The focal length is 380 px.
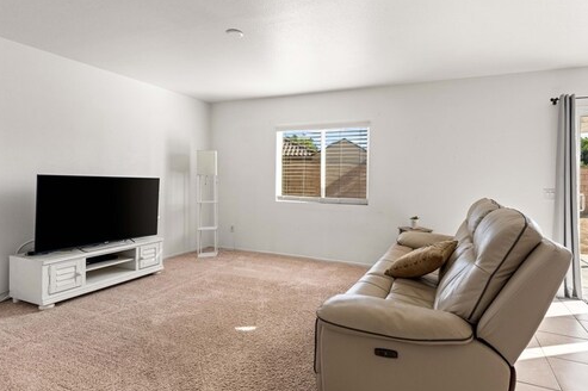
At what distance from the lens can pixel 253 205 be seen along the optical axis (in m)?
5.64

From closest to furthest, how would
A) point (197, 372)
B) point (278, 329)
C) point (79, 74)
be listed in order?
point (197, 372)
point (278, 329)
point (79, 74)

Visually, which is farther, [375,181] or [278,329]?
[375,181]

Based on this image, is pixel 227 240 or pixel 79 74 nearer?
pixel 79 74

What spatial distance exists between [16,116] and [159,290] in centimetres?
209

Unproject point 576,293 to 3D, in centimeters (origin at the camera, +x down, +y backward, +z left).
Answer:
(99, -359, -285)

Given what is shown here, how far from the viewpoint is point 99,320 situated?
3272mm

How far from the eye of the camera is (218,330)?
119 inches

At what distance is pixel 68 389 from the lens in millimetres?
2375

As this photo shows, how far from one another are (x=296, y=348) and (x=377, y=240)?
235 centimetres

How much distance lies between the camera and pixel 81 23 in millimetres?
3140

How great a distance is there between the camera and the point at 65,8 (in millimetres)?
2909

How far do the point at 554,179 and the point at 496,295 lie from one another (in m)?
2.82

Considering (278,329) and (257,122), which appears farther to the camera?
(257,122)

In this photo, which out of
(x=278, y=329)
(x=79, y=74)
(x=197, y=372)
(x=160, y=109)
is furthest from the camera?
(x=160, y=109)

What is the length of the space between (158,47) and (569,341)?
14.0ft

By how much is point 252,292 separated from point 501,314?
2.61 metres

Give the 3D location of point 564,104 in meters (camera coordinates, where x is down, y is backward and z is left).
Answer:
(-0.93, -3.60, -2.77)

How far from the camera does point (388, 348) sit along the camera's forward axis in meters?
1.75

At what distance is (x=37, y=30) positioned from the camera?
3.34m

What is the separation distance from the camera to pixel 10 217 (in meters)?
3.74

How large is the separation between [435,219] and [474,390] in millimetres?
2912

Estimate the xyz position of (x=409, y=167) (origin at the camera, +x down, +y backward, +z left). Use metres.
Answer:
(-0.34, -4.50, -1.42)
